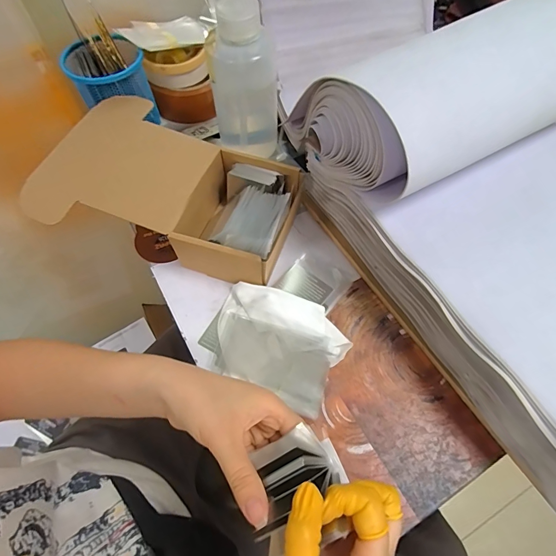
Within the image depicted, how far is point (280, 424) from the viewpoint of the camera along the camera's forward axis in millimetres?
277

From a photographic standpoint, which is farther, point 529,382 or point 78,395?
point 78,395

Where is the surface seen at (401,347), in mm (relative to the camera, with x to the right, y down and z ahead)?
(120, 67, 355)

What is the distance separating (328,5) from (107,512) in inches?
25.36

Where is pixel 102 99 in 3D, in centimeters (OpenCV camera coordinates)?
(-20.5, -20.9, 42.8)

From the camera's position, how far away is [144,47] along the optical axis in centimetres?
43.2

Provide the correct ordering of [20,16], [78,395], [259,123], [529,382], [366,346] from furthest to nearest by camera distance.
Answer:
1. [20,16]
2. [259,123]
3. [366,346]
4. [78,395]
5. [529,382]

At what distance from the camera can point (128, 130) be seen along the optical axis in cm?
40.7

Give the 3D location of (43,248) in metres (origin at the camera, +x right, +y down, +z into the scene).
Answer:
(-0.636, -0.079, 0.991)

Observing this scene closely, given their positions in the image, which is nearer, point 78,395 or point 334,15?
point 78,395

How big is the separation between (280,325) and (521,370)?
19.3cm

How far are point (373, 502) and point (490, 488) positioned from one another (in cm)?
94.0

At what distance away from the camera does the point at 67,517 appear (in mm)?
334

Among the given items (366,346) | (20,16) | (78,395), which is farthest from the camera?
(20,16)

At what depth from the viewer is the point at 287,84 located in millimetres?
487

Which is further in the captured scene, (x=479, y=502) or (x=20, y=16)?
(x=479, y=502)

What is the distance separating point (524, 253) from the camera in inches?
11.93

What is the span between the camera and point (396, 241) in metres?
0.318

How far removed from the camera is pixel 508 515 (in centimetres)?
90.2

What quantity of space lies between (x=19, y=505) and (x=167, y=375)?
0.138m

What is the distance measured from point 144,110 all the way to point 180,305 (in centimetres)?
23.1

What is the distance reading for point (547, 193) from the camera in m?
0.327

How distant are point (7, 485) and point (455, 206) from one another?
1.402ft
